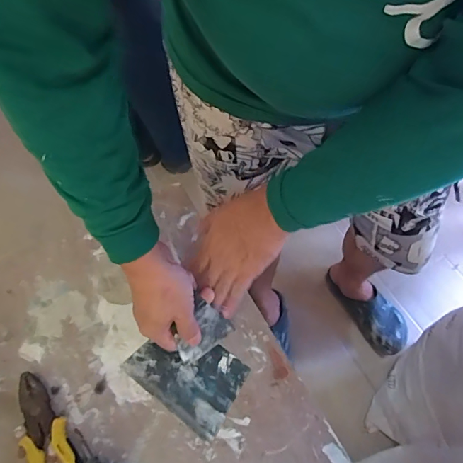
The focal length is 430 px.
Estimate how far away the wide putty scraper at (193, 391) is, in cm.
54.0
